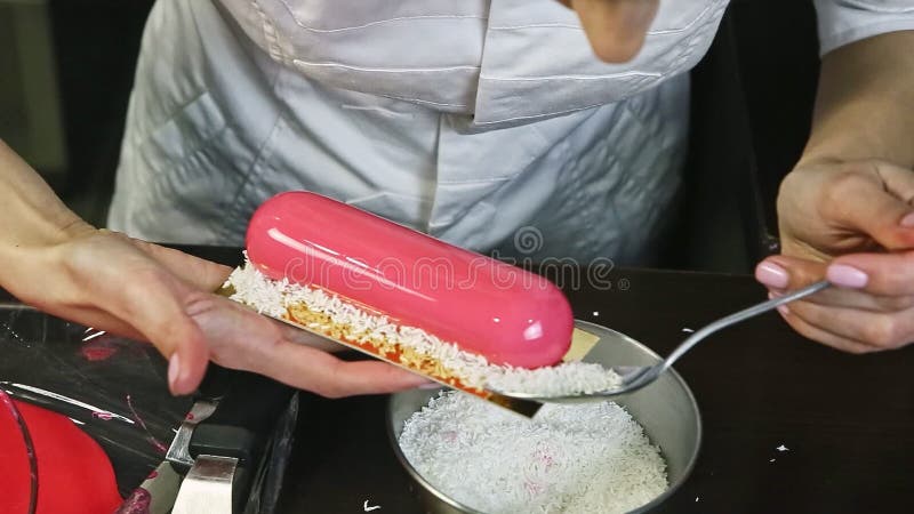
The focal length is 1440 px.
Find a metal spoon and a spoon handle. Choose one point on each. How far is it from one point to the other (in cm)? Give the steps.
Metal spoon: pixel (659, 368), depth ≈ 70.6 cm
Spoon handle: pixel (738, 319), depth ≈ 69.2 cm
Difference across the image ≈ 4.3 cm
Depth difference = 70.6 − 69.2 = 1.4 cm
Distance = √(difference across the image² + depth difference²) = √(4.3² + 1.4²) = 4.5 cm
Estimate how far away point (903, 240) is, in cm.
69.8
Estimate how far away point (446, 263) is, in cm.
70.9
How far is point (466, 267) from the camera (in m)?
0.708
